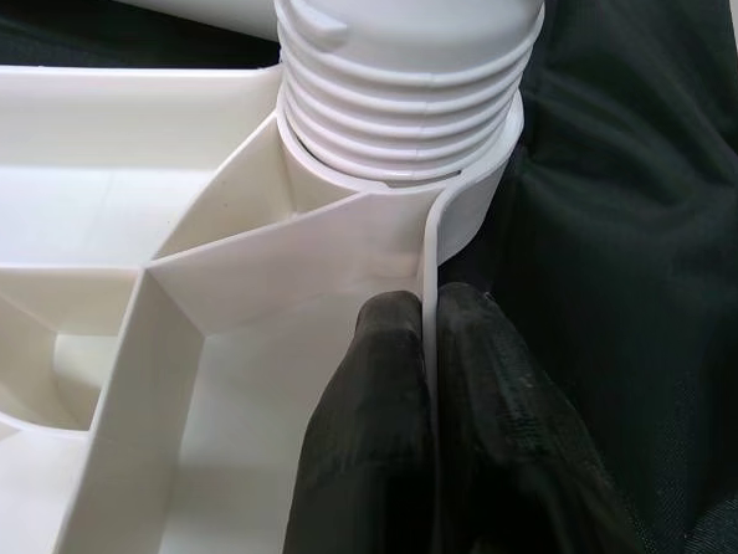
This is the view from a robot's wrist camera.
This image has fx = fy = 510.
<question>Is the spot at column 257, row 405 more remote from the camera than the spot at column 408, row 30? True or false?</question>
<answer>True.</answer>
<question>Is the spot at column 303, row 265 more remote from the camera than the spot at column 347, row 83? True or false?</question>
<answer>True.</answer>
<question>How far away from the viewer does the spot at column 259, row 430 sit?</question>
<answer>12.9cm.</answer>
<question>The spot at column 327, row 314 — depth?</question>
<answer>13.9cm.</answer>
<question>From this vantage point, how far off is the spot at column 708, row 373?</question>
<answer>11.8cm.</answer>
